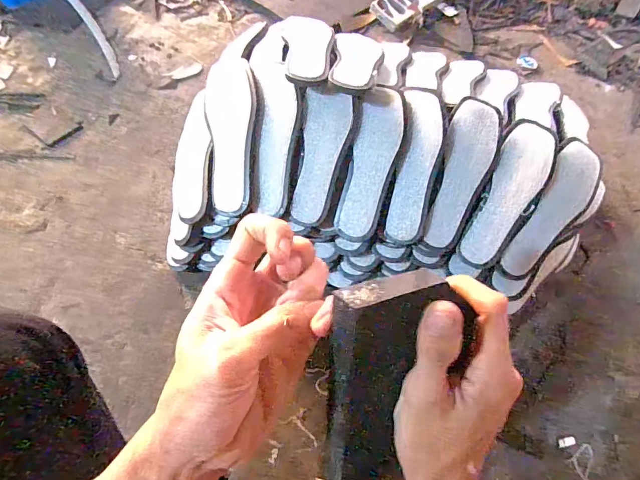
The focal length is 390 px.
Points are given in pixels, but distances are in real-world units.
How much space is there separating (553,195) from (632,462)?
43.7 centimetres

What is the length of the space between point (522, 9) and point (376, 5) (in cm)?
42.6

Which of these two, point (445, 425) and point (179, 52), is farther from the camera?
point (179, 52)

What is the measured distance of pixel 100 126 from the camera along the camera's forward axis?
0.80 metres

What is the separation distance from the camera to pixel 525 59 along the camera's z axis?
991 mm

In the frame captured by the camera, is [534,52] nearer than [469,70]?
No

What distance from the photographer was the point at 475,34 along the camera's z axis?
1039 mm

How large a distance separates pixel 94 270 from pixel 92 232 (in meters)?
0.07

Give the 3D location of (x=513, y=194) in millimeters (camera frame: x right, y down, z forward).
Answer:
(284, -66, 570)

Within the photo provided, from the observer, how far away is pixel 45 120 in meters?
0.80

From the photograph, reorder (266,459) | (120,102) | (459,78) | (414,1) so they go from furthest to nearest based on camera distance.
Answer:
(414,1) > (120,102) > (459,78) > (266,459)

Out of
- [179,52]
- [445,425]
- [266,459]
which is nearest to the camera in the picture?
[445,425]

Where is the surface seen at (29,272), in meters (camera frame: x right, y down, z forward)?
(-0.487, 0.055, 0.655)

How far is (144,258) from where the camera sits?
2.269 ft

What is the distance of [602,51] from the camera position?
1034mm

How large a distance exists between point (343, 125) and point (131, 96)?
53.7 cm

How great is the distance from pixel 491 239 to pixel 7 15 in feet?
4.02

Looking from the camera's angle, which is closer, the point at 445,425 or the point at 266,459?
the point at 445,425

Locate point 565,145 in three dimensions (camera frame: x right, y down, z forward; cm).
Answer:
(37.1, -14.3, 58.8)

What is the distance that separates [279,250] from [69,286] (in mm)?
583

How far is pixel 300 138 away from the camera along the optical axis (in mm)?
562

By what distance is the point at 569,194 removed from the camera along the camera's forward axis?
56.7 cm

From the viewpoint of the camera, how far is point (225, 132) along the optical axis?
1.853ft
